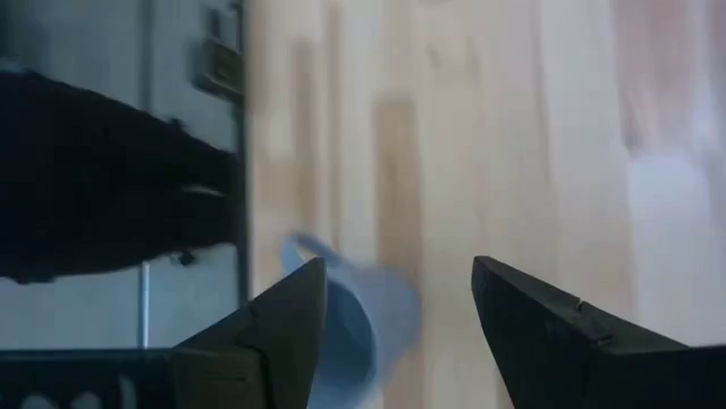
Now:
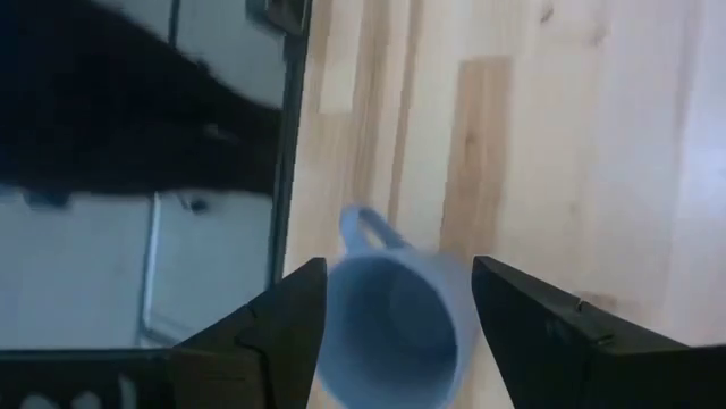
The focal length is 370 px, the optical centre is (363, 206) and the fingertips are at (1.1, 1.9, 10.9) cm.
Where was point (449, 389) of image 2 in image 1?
[370, 387]
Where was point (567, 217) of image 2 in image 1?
[476, 222]
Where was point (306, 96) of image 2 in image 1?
[254, 146]
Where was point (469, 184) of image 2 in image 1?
[394, 203]
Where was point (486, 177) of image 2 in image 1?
[407, 195]
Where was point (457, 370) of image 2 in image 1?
[377, 373]
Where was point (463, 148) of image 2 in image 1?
[385, 173]
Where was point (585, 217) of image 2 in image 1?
[491, 220]
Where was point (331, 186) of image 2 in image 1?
[284, 223]
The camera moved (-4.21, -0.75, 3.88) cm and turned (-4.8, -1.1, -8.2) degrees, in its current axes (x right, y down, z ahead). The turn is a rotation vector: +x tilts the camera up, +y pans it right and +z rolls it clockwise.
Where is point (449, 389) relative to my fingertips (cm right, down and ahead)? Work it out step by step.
Match in image 1: (370, 387)
Lens distortion: small
Without the rotation = (370, 387) rotated by (4.8, 1.1, 8.2) degrees = (354, 350)
Parallax in x = 354 − 449 = -95 px
Pixels from centre = 354 − 363 = -9 px
Depth = (focal length × move right − pixels from centre × move ahead) / parallax = (370 × (-4.21) − (-9) × 3.88) / (-95) = (-1557.7 − (-34.92)) / (-95) = -1522.78 / (-95) = 16.0 cm
Right of the camera = (x − centre x) × depth / focal length = (449 − 363) × 16.0 / 370 = 3.7 cm
Down from the camera = (y − centre y) × depth / focal length = (389 − 206) × 16.0 / 370 = 7.9 cm
From the fingertips = (right, down, depth) − fingertips = (3.7, 7.9, 16.0) − (1.1, 1.9, 10.9) = (2.6, 6.0, 5.1) cm
Is that point where the fingertips would close? no
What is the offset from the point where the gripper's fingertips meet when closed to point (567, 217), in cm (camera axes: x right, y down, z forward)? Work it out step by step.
Match in image 1: (476, 222)
Lens distortion: small
Without the rotation = (476, 222) rotated by (4.8, 1.1, 8.2) degrees = (482, 208)
Parallax in x = 482 − 567 = -85 px
Pixels from centre = 482 − 363 = 119 px
Depth = (focal length × move right − pixels from centre × move ahead) / parallax = (370 × (-4.21) − 119 × 3.88) / (-85) = (-1557.7 − 461.72) / (-85) = -2019.42 / (-85) = 23.8 cm
Right of the camera ≈ 13.3 cm
Down from the camera ≈ 0.7 cm
From the fingertips = (right, down, depth) − fingertips = (13.3, 0.7, 23.8) − (1.1, 1.9, 10.9) = (12.2, -1.2, 12.9) cm
Is that point where the fingertips would close? no
